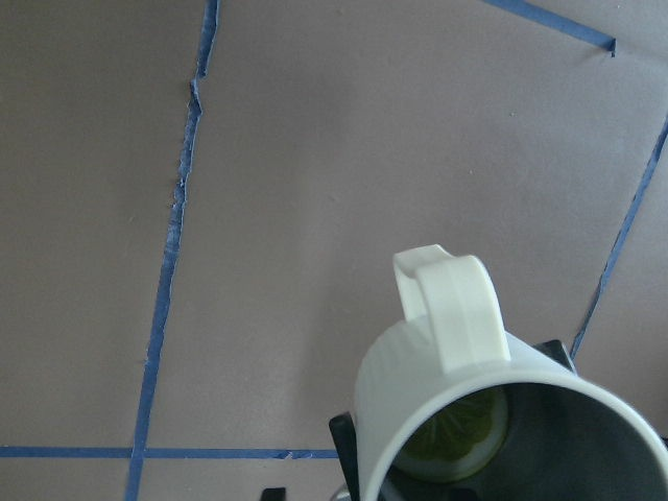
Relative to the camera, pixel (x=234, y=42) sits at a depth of 0.31 m.
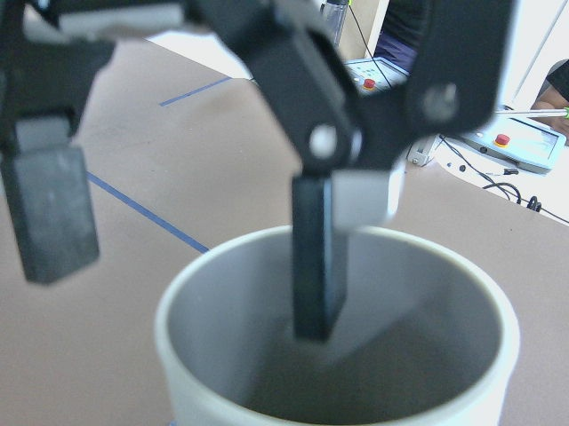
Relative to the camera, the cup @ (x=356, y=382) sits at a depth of 0.14 m.
